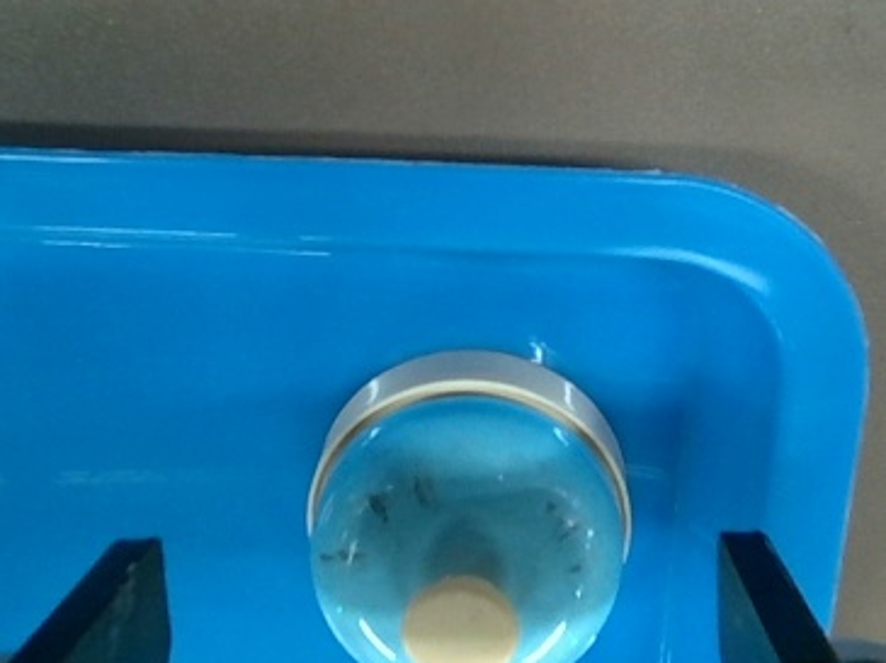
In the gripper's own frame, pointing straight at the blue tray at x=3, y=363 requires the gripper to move up.
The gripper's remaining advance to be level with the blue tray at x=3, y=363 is 0.032 metres.
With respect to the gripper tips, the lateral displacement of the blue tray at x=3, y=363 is 0.092 metres left.
